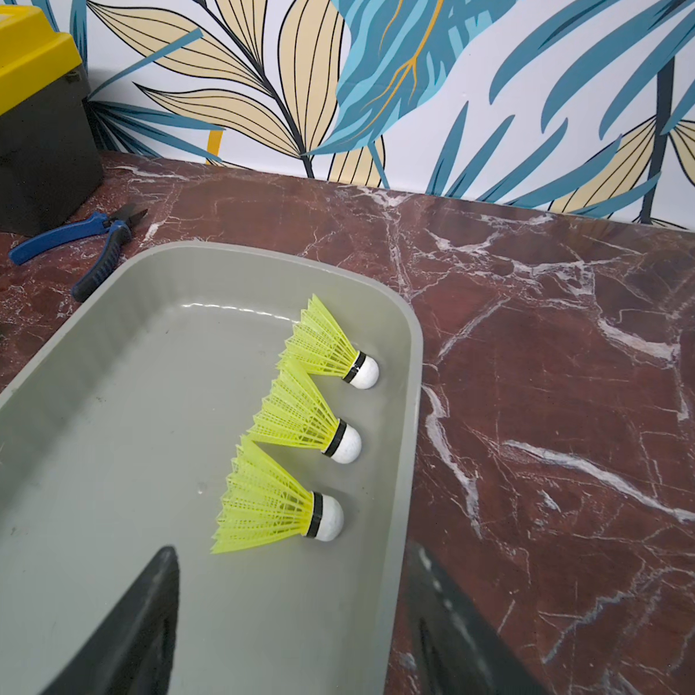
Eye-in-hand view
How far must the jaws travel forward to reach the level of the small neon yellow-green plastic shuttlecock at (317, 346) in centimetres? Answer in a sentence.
The small neon yellow-green plastic shuttlecock at (317, 346) lies ahead of the gripper tips, along the gripper axis, by 20.9 centimetres.
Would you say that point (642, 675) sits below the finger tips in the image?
Yes.
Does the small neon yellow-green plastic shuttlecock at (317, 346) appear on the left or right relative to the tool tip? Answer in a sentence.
To reach the small neon yellow-green plastic shuttlecock at (317, 346), the hand has to go right.
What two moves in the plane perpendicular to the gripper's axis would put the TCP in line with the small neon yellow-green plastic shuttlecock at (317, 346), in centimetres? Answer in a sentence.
The alignment correction needed for the small neon yellow-green plastic shuttlecock at (317, 346) in the end effector's frame is 1.9 centimetres to the right and 5.0 centimetres down.
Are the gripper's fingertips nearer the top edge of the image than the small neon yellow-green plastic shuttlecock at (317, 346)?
No.
